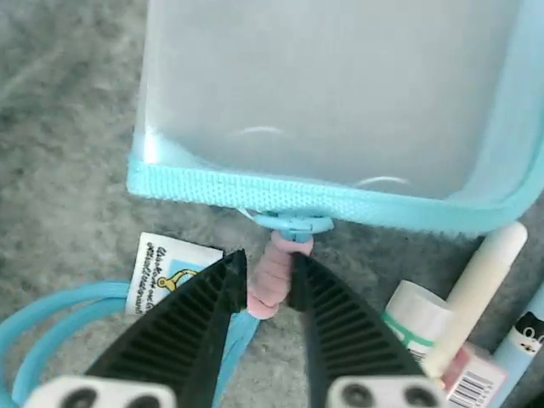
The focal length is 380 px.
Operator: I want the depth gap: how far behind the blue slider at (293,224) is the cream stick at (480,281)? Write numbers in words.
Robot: Twenty-one millimetres
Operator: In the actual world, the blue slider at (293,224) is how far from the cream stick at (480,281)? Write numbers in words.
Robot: Seventy-two millimetres
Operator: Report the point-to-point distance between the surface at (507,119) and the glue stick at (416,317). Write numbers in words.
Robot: Seventy-five millimetres
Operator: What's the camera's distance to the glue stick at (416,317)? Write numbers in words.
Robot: One hundred twenty-eight millimetres
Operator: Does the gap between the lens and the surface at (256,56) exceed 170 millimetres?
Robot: No
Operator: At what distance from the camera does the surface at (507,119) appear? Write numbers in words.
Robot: One hundred thirty-two millimetres
